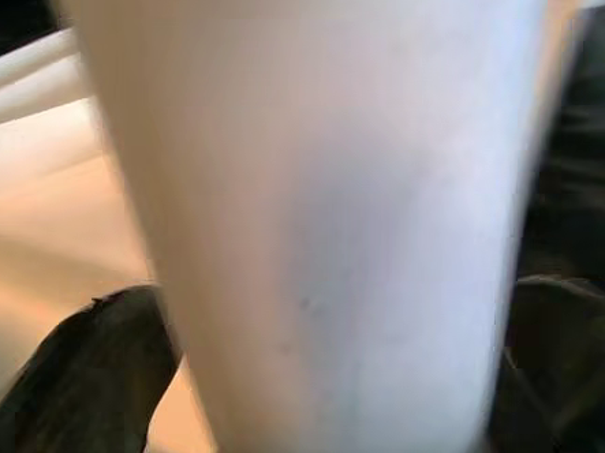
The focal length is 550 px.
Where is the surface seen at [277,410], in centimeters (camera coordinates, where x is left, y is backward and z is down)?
(0.3, -6.0, 2.0)

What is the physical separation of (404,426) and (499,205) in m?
0.026

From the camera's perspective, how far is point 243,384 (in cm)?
6.1

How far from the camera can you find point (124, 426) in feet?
0.228

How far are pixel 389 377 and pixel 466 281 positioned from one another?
13 millimetres

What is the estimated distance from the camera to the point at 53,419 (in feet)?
0.194

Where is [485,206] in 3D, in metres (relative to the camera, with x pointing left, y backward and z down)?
(-0.018, -0.055, -0.002)

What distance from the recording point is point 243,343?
0.189ft

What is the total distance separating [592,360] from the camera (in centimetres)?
6.7

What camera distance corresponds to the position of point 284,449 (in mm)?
62

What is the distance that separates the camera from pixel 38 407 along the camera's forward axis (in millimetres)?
58

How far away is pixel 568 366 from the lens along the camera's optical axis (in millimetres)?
68

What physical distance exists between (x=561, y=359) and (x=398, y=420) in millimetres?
25

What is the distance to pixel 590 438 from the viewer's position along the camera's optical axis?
6.4 centimetres

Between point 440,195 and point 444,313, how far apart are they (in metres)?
0.013

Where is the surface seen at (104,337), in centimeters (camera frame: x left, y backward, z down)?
(2.4, -6.7, 1.4)
